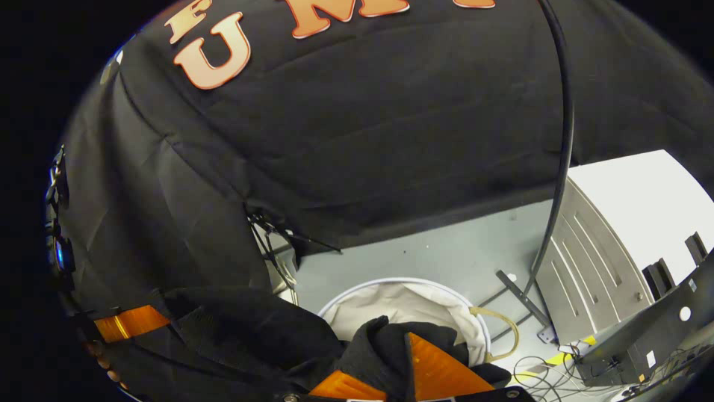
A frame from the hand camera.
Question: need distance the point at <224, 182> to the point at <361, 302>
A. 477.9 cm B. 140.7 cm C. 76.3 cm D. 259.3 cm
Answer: C

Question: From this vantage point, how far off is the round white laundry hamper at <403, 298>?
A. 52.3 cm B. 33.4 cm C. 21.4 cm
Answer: A

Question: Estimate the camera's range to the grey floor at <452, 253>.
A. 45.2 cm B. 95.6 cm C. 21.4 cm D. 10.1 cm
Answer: B

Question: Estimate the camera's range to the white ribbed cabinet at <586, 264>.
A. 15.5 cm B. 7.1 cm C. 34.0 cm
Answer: C

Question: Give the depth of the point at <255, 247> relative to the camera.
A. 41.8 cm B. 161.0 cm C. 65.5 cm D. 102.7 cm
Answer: D

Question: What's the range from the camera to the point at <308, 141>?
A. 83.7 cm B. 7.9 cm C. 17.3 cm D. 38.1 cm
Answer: A

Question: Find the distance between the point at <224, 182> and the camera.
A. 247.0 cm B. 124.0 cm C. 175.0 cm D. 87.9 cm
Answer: D

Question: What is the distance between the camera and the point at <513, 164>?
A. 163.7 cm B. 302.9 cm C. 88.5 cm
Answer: C

